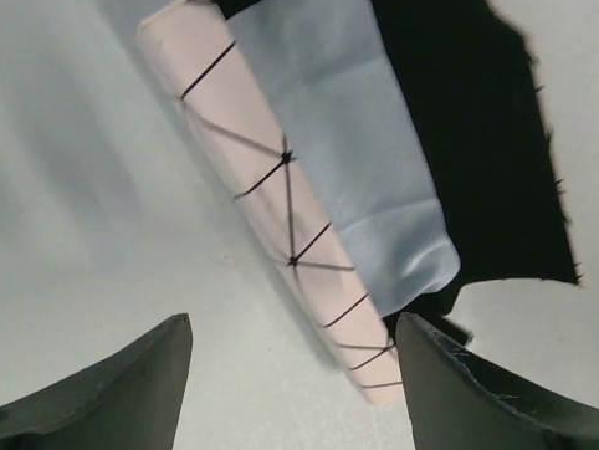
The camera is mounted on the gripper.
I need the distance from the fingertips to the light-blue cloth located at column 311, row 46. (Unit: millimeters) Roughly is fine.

92 mm.

